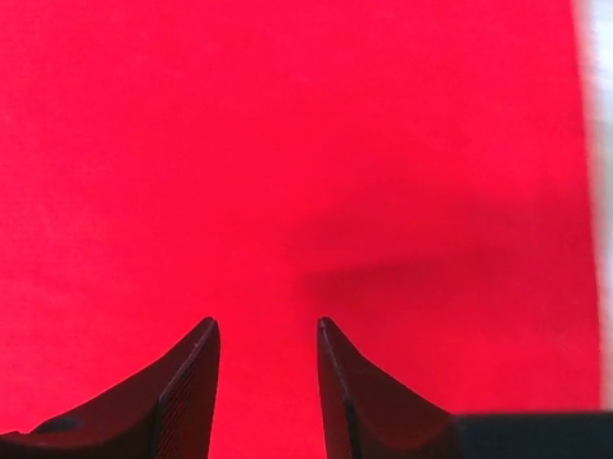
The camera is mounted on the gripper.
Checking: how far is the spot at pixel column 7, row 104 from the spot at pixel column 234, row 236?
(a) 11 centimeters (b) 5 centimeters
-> (a) 11 centimeters
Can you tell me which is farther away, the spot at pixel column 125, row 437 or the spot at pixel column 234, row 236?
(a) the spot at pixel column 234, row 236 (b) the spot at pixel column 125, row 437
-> (a) the spot at pixel column 234, row 236
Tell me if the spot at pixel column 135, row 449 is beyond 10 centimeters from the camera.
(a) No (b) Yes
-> (a) No
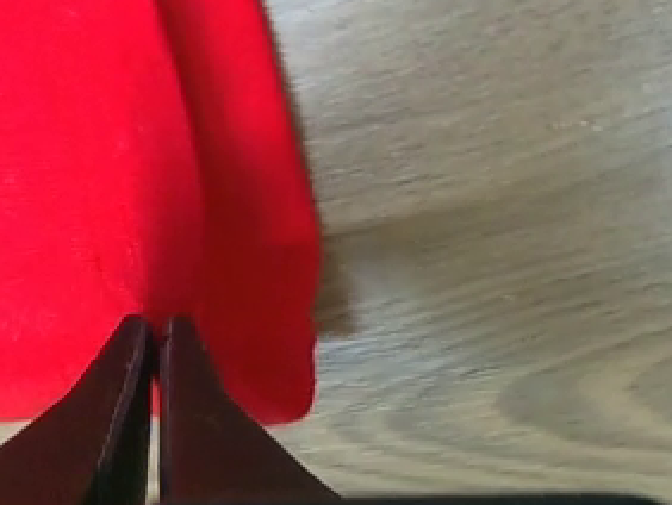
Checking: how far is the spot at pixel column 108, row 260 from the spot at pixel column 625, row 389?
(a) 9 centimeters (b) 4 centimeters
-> (a) 9 centimeters
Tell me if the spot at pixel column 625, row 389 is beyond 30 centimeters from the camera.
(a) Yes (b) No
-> (b) No
